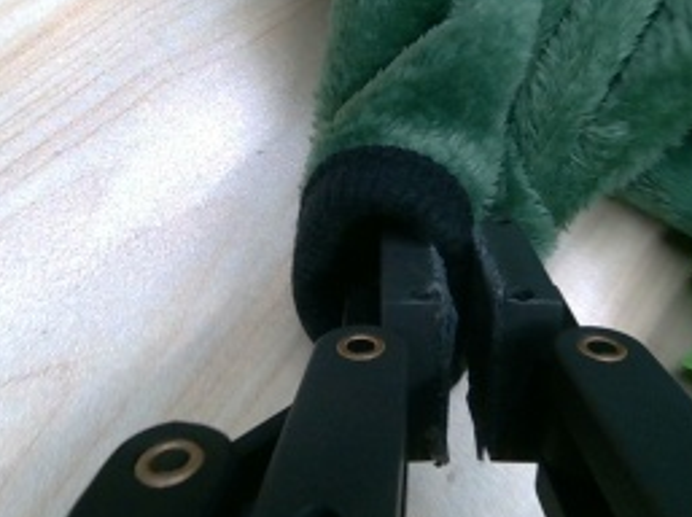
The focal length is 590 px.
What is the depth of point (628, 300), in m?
0.13
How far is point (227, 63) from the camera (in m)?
0.13
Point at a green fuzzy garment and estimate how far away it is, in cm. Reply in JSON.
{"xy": [642, 49], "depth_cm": 12.5}
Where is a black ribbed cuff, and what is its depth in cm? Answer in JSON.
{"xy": [378, 187], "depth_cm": 8.4}
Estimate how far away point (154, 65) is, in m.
0.12
